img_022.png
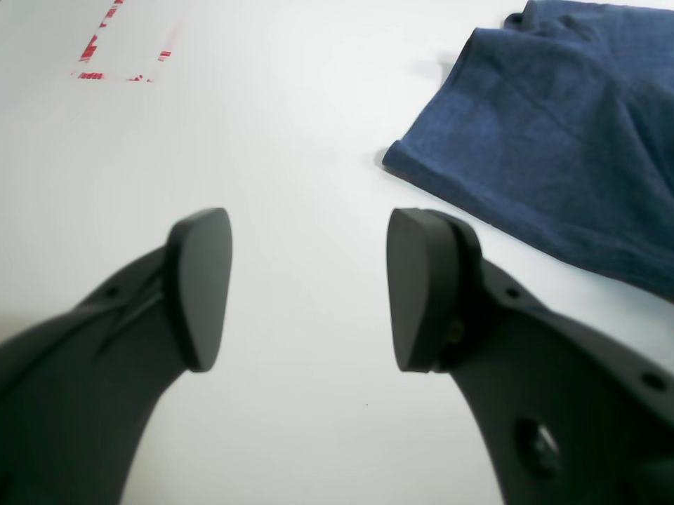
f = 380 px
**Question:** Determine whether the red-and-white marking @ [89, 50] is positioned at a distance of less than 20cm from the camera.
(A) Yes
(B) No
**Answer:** (B) No

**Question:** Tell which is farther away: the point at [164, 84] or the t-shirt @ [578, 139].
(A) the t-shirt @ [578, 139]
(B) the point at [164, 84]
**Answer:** (B) the point at [164, 84]

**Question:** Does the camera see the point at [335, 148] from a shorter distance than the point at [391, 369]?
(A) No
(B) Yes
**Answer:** (A) No

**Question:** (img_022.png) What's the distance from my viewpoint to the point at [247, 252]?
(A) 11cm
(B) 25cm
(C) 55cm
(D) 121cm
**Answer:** (B) 25cm

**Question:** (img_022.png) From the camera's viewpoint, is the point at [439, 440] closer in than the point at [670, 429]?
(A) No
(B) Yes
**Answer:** (A) No

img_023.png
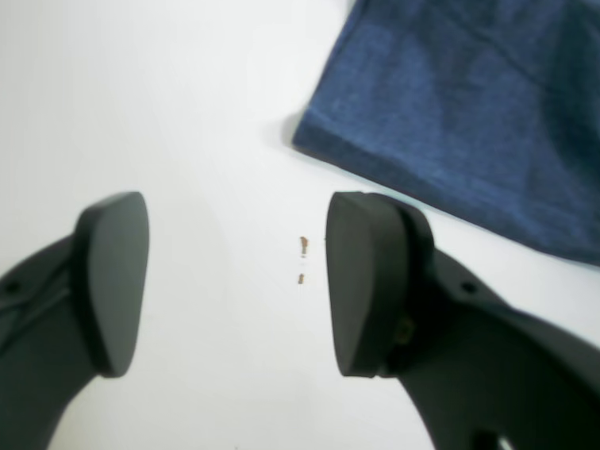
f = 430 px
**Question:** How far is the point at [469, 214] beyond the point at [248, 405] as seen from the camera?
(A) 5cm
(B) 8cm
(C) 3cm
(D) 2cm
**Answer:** (A) 5cm

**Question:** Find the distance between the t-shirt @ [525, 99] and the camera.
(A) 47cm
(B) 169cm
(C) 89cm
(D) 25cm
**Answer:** (D) 25cm

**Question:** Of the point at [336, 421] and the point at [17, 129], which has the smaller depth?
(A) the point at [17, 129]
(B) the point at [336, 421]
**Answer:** (B) the point at [336, 421]

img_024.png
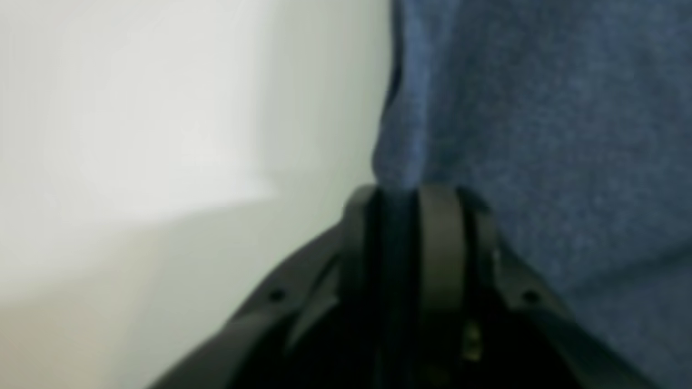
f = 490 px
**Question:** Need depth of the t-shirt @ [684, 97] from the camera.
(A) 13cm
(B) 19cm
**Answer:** (A) 13cm

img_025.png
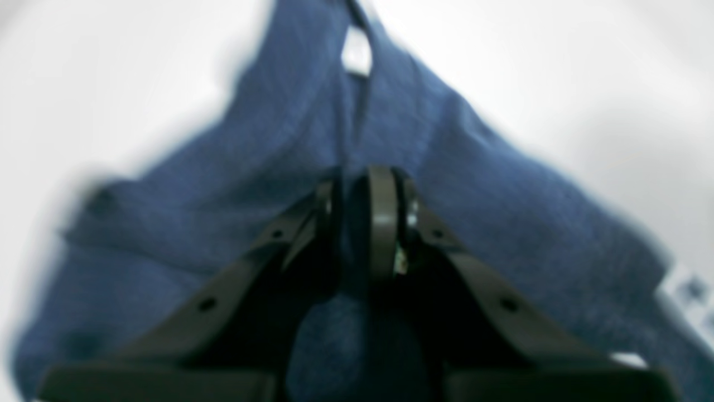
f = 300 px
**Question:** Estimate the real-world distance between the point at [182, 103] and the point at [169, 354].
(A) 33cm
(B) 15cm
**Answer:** (B) 15cm

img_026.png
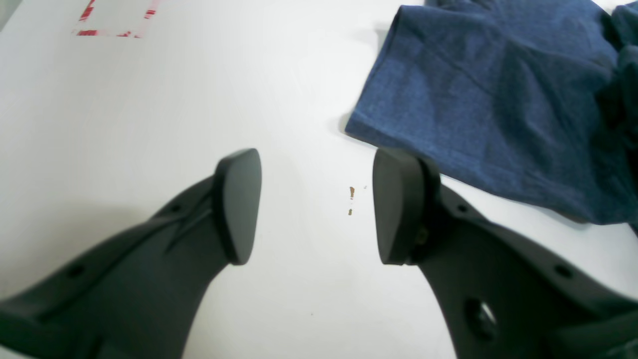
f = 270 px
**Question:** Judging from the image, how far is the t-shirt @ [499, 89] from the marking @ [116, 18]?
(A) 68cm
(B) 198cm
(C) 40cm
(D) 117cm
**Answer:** (C) 40cm

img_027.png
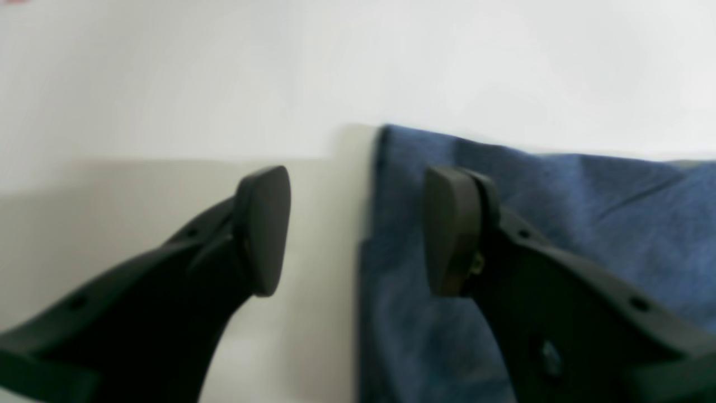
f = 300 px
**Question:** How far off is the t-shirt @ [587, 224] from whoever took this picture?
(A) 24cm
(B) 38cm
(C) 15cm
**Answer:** (C) 15cm

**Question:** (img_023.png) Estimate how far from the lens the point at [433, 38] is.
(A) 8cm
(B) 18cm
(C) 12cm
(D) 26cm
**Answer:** (D) 26cm

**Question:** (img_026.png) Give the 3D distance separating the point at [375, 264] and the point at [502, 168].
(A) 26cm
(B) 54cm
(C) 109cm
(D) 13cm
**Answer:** (D) 13cm

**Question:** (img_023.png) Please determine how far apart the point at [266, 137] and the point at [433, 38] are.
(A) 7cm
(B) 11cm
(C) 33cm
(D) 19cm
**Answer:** (B) 11cm

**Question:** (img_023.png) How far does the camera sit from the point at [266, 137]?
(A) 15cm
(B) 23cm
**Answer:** (B) 23cm

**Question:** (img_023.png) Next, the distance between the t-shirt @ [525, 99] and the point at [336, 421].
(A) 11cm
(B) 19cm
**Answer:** (B) 19cm

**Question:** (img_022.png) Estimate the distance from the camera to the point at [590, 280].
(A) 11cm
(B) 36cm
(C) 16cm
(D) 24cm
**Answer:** (D) 24cm

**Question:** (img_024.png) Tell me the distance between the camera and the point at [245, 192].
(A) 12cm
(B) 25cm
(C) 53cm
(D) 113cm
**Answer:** (A) 12cm

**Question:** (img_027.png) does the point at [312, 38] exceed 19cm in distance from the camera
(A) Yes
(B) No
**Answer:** (B) No

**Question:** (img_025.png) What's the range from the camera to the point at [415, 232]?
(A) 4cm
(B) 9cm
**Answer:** (B) 9cm

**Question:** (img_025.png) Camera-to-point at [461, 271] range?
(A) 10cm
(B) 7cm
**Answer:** (B) 7cm

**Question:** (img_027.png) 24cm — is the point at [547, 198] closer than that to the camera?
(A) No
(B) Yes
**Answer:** (B) Yes

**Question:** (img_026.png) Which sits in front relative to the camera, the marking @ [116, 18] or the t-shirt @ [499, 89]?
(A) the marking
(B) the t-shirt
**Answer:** (B) the t-shirt

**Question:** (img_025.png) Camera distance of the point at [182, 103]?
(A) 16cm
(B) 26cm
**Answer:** (A) 16cm

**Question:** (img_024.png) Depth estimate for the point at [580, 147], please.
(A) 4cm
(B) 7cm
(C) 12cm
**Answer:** (C) 12cm

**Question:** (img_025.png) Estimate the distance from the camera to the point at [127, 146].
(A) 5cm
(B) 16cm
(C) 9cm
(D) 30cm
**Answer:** (B) 16cm

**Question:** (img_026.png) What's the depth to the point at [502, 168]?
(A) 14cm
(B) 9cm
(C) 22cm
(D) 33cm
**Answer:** (C) 22cm

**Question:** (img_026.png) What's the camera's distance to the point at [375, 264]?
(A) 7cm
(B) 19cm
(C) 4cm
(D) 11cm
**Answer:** (B) 19cm

